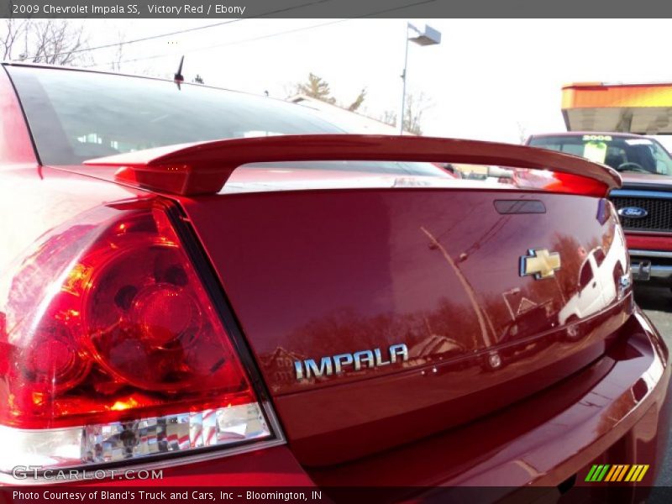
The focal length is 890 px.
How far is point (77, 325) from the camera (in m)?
1.33
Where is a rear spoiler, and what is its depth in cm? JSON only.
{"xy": [328, 147], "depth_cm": 150.9}
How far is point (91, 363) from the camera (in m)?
1.33
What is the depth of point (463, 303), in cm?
159.7
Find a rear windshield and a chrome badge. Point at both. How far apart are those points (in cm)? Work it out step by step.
Rear windshield: at (160, 117), depth ~ 224.3 cm
Chrome badge: at (349, 362), depth ~ 146.3 cm
Offset across the image ~ 70.0 cm
Depth offset = 224.3 - 146.3 = 78.0 cm
Distance = sqrt(offset across the image**2 + depth offset**2) = sqrt(70.0**2 + 78.0**2) = 104.8 cm
